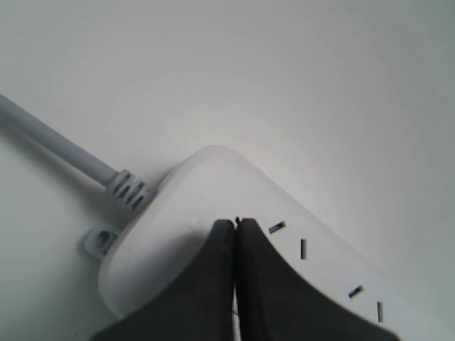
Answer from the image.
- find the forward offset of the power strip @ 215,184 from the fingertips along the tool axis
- Approximately 2.1 cm.
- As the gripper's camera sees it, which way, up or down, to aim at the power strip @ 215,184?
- Up, in the camera frame.
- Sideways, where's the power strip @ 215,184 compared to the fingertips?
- It's 0.7 cm left.
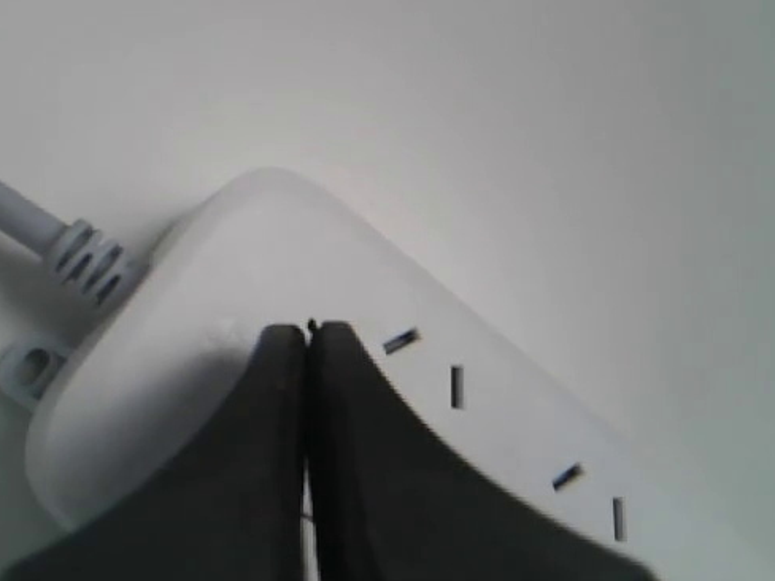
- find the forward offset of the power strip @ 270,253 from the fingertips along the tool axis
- Approximately 2.1 cm.
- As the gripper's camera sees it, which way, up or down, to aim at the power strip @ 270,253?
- Up, in the camera frame.
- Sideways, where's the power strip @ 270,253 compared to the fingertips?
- It's 0.6 cm left.
